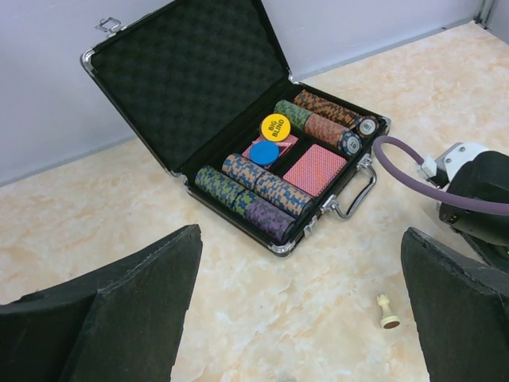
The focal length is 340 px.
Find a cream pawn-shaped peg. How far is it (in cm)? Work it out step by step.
Position in the image: (391, 320)
Edge pixels: (377, 297), (393, 327)
Apparent size = √((393 − 377)² + (327 − 297)²) = 34 px
Real size ≈ 3.9 cm
Distance = focal length × real size ÷ apparent size = 340 × 3.9 ÷ 34 = 39.0 cm
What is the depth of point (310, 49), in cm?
71.7
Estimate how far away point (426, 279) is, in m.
0.118
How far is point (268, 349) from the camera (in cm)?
42.0
